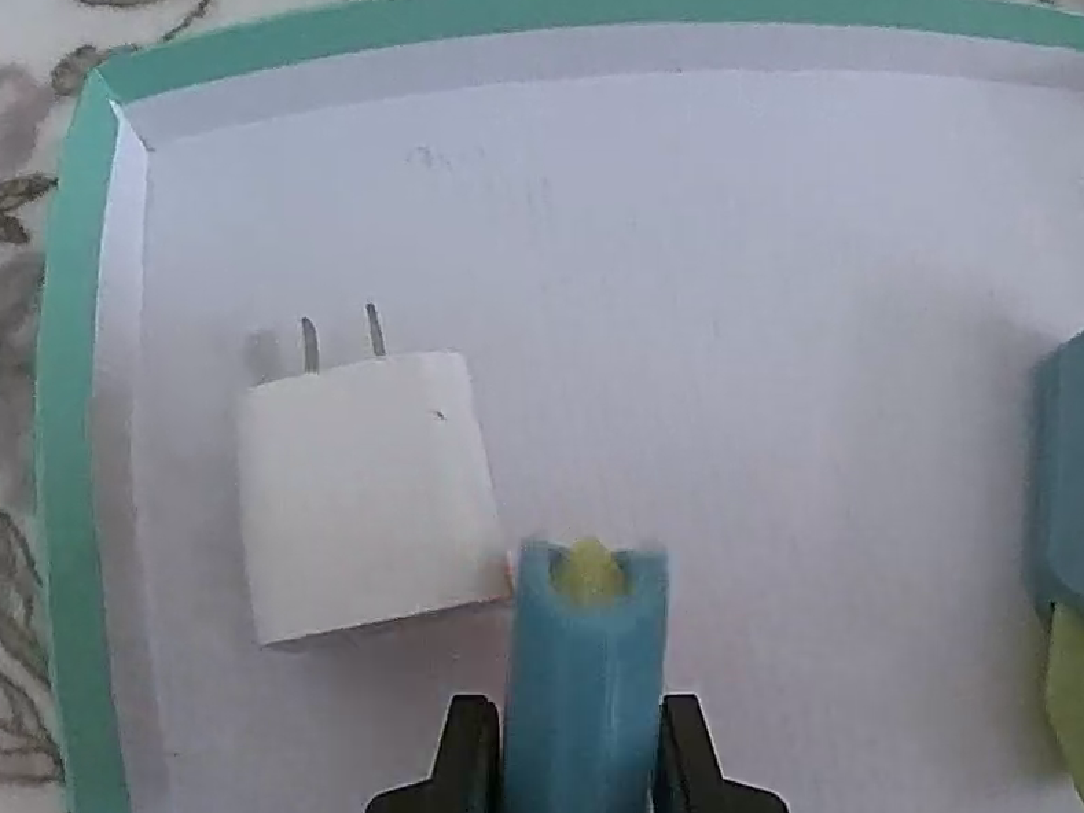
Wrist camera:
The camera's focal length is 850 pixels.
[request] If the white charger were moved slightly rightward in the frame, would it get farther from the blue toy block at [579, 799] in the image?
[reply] no
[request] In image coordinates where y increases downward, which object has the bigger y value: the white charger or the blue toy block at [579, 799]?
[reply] the blue toy block
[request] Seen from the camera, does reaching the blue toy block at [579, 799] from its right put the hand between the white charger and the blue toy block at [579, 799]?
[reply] no
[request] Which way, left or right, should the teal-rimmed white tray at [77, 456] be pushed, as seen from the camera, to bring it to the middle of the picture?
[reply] right
